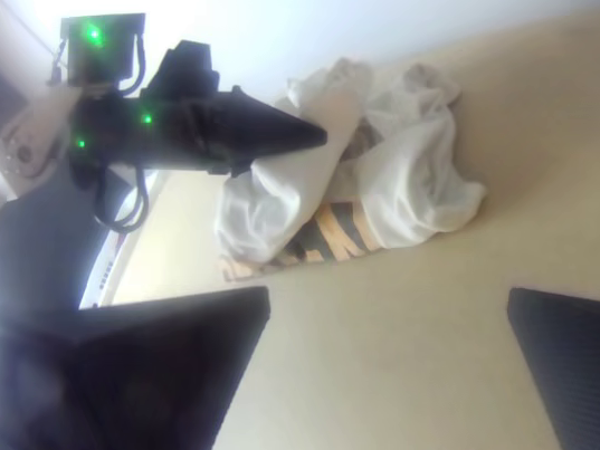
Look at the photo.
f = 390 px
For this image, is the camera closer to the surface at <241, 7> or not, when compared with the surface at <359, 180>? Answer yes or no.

no

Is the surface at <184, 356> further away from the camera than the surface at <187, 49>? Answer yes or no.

no

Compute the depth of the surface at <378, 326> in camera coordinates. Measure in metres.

roughly 0.310 m

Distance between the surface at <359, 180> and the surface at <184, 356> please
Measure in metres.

roughly 0.261 m

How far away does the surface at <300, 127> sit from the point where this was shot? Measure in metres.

roughly 0.280 m

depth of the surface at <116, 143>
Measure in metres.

roughly 0.273 m

